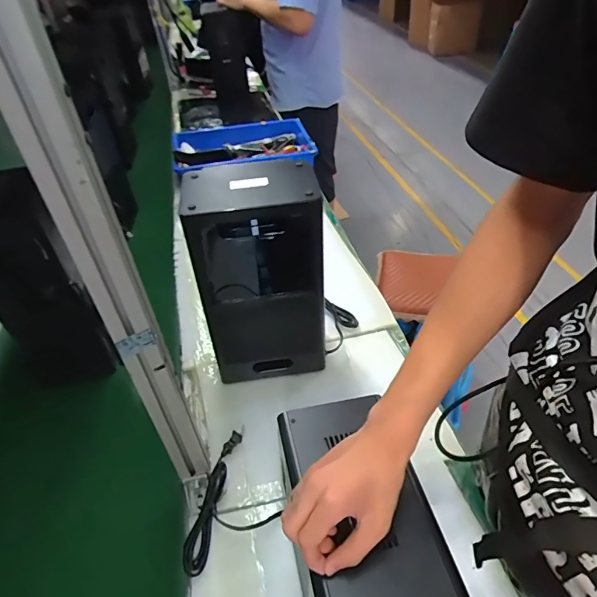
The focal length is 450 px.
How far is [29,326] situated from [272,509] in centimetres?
50.6

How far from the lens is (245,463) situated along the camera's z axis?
2.290 feet

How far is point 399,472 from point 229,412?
414mm

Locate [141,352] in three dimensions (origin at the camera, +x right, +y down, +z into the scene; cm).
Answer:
(-17.0, 5.8, 48.6)

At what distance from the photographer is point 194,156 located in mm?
1451

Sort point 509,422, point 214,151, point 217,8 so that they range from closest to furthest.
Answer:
point 509,422, point 214,151, point 217,8

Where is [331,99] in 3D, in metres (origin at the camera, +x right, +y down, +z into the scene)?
(0.134, -0.809, 1.826)

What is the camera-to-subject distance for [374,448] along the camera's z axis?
0.402m

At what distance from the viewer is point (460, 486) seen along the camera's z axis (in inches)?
26.44

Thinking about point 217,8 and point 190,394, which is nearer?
point 190,394

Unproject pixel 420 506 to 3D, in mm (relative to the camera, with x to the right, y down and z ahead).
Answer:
(118, 202, 436)

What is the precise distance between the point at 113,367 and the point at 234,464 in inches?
13.70

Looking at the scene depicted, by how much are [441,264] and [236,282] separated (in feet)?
2.024

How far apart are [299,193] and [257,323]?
0.764ft

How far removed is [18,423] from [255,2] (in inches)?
56.04

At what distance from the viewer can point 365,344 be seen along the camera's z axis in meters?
0.874

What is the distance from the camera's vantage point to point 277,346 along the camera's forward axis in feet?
2.561

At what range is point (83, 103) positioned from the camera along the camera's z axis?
96.7 cm

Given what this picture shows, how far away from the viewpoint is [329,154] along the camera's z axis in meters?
1.876

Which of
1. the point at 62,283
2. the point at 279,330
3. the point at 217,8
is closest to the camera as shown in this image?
the point at 62,283

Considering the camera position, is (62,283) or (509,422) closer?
(509,422)

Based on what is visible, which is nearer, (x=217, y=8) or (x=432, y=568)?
(x=432, y=568)

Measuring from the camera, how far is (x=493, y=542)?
42.6cm
